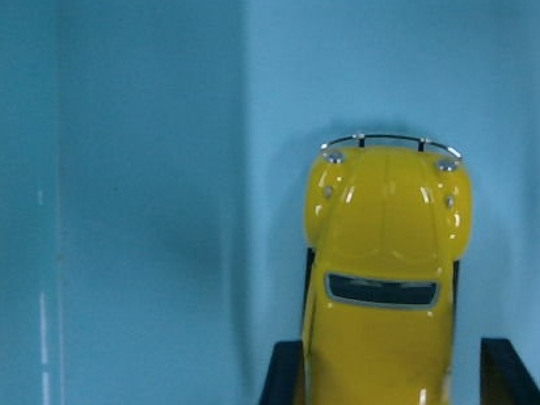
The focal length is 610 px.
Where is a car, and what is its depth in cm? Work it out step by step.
Pixel: (383, 286)
Opposite edges: (305, 300), (454, 303)
Size in the image = sqrt((454 - 305)**2 + (303 - 300)**2) = 149 px
Actual size ~ 3.8 cm
Distance from the camera = focal length * actual size / size in the image = 610 * 3.8 / 149 = 15.6 cm
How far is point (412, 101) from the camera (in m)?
0.186
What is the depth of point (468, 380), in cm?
18.7
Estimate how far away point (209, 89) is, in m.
0.190
